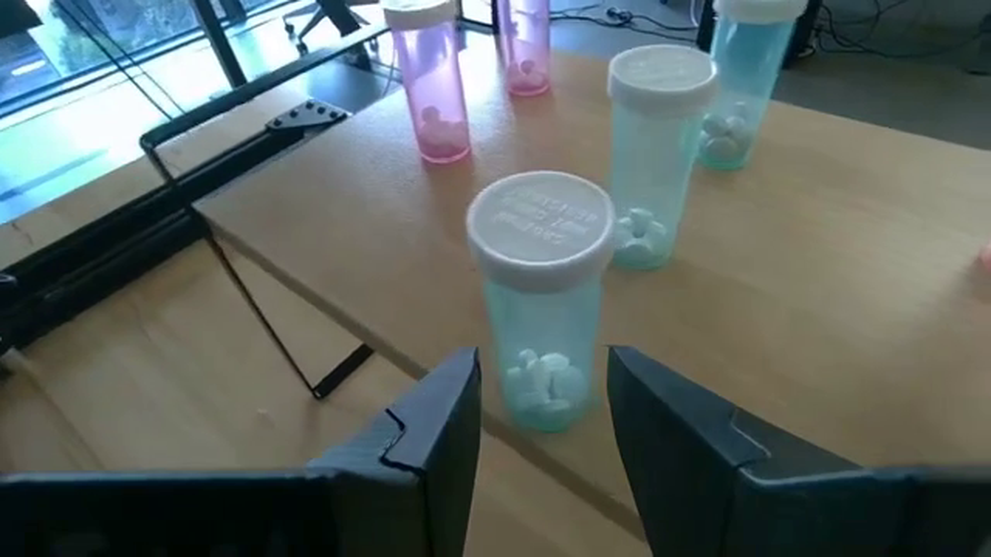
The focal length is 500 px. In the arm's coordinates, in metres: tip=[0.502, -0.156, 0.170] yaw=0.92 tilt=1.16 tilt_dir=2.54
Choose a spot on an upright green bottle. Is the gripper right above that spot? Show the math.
Upright green bottle: at (541, 294)
Spot straight below the gripper: (554, 364)
Offset right in the picture ≈ -0.002 m
Offset up in the picture ≈ -0.001 m
Picture right, in the arm's axes = (cos(yaw), sin(yaw)) = (cos(0.92), sin(0.92)) = (0.606, 0.796)
Picture up, in the arm's axes = (-sin(yaw), cos(yaw)) = (-0.796, 0.606)
Move = offset right * picture right + offset up * picture up = -0.002 * (0.606, 0.796) + (-0.001) * (-0.796, 0.606) = (0.000, -0.002) m
Target = tip + move = (0.502, -0.156) + (0.000, -0.002) = (0.502, -0.158) m
Distance to move = sqrt(0.000^2 + (-0.002)^2) = 0.002 m
Lined up (within 0.02 m)? 0.002 < 0.02, so yes
